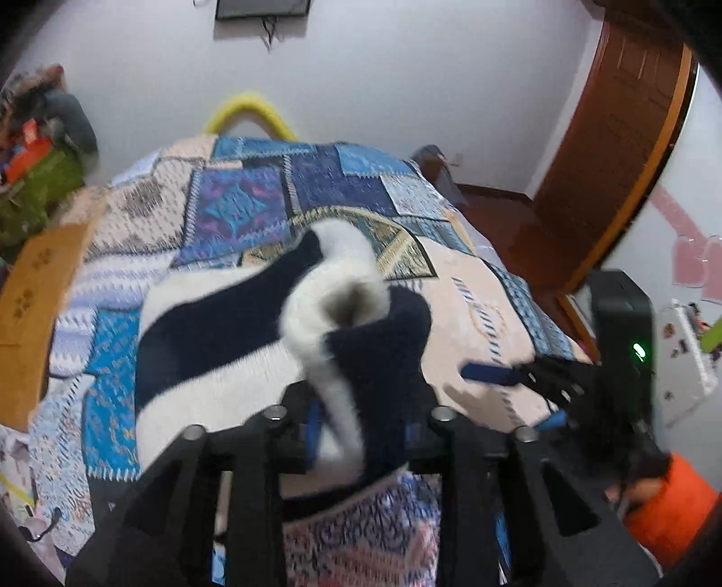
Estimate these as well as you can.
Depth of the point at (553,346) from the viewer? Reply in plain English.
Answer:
The camera is 298mm from the point at (553,346).
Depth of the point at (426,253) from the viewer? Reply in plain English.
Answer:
The camera is 359mm from the point at (426,253).
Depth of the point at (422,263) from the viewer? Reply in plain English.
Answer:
The camera is 345mm from the point at (422,263).
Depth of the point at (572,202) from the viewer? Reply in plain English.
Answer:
The camera is 1562mm from the point at (572,202).
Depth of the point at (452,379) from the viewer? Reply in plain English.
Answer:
The camera is 244mm from the point at (452,379).
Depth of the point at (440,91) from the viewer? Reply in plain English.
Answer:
The camera is 1191mm from the point at (440,91).
